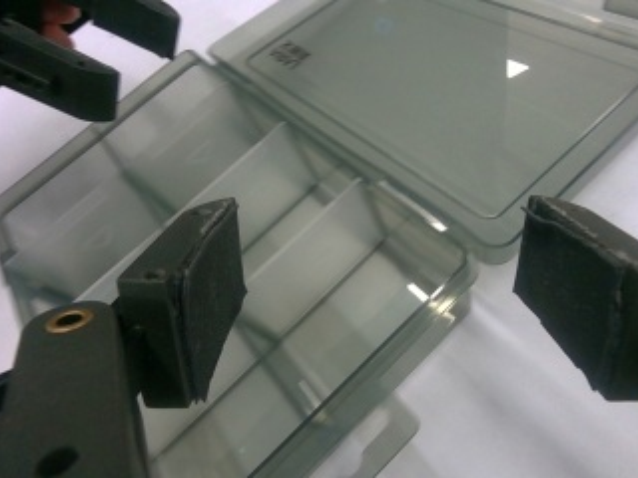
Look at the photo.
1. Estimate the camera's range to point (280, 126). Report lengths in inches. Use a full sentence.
From the lens, point (280, 126) is about 7.0 inches away.
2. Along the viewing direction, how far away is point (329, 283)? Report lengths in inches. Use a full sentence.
Point (329, 283) lies at roughly 6.9 inches from the camera.
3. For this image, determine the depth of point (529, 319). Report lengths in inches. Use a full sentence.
In camera coordinates, point (529, 319) has a depth of 5.8 inches.
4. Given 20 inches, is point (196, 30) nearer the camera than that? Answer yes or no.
yes
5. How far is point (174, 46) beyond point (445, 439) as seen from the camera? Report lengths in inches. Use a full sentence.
The depth of point (174, 46) minus the depth of point (445, 439) comes out to 3.0 inches.
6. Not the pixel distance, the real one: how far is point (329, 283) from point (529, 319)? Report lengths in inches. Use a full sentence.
The distance separating point (329, 283) and point (529, 319) is roughly 3.0 inches.
